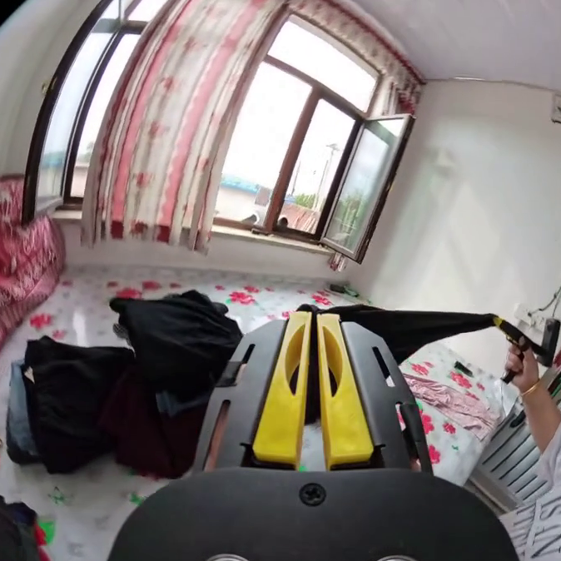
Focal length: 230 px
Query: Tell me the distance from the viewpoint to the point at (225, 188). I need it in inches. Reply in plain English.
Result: The camera sees the point at (225, 188) at a depth of 85.2 in.
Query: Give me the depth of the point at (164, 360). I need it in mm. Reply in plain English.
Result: The point at (164, 360) is at a depth of 635 mm.
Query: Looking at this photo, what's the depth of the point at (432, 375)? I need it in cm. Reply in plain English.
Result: The point at (432, 375) appears at a camera distance of 148.0 cm.
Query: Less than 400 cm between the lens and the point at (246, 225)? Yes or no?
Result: Yes
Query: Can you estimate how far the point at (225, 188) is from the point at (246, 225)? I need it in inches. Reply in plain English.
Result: distance from the point at (246, 225) to the point at (225, 188) is roughly 17.2 in
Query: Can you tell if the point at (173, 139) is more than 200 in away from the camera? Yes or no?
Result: No
